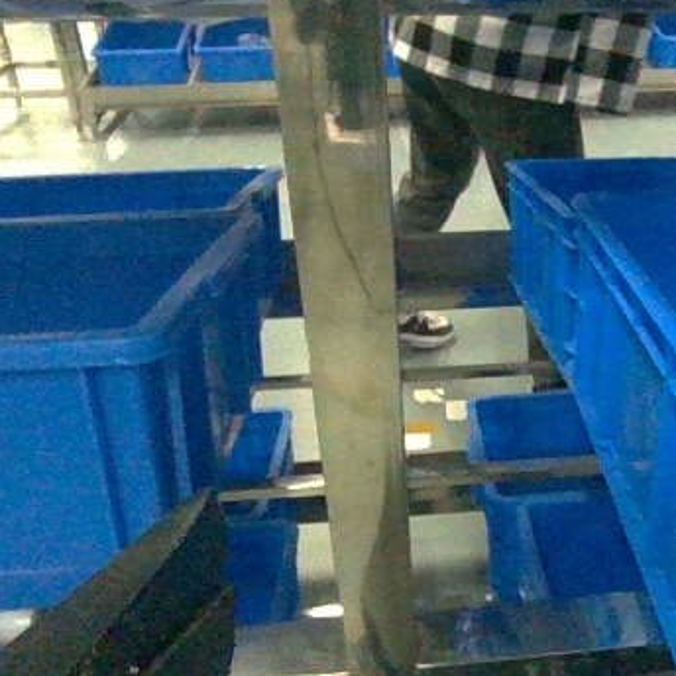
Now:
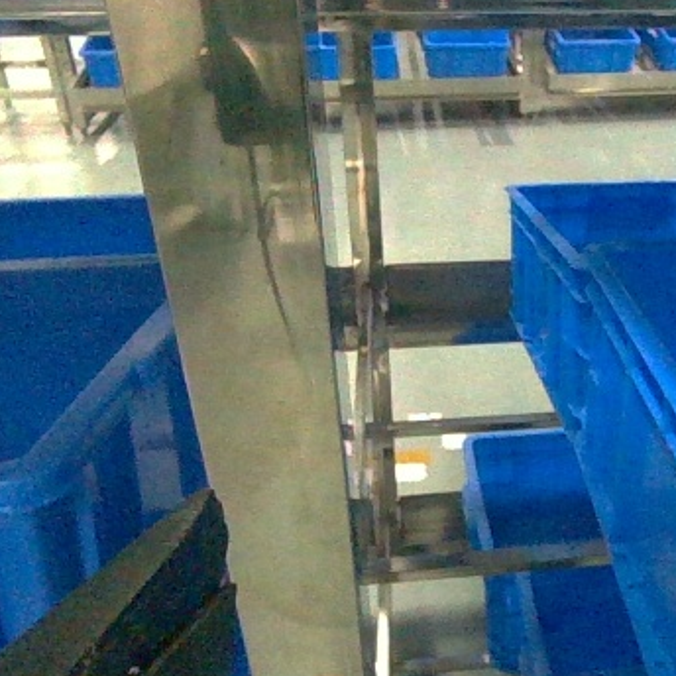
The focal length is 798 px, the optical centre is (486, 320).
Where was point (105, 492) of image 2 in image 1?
[187, 369]
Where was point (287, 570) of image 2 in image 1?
[353, 366]
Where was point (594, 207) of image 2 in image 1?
[586, 180]
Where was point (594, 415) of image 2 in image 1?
[582, 338]
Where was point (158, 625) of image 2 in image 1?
on the gripper
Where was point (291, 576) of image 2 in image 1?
[356, 371]
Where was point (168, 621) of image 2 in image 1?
on the gripper
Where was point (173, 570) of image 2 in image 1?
on the gripper
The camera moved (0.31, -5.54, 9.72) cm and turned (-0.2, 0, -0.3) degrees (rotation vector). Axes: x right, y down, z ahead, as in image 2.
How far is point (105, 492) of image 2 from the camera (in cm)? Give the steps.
In image 1: (187, 369)
Lens distortion: small
Corrected for the turn = (187, 369) rotated by (0.2, 0, 0.3) degrees = (187, 365)
Parallax in y = 365 - 492 = -127 px
Pixels from centre = 365 - 320 = 45 px
Depth = (focal length * move down - pixels from centre * move ahead) / parallax = (798 * (-5.54) - 45 * 9.72) / (-127) = (-4420.92 - 437.4) / (-127) = -4858.32 / (-127) = 38.3 cm
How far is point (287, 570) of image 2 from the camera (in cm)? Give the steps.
In image 1: (353, 366)
Lens distortion: small
Corrected for the turn = (353, 366) rotated by (0.2, 0, 0.3) degrees = (353, 363)
Parallax in y = 363 - 570 = -207 px
Pixels from centre = 363 - 320 = 43 px
Depth = (focal length * move down - pixels from centre * move ahead) / parallax = (798 * (-5.54) - 43 * 9.72) / (-207) = (-4420.92 - 417.96) / (-207) = -4838.88 / (-207) = 23.4 cm
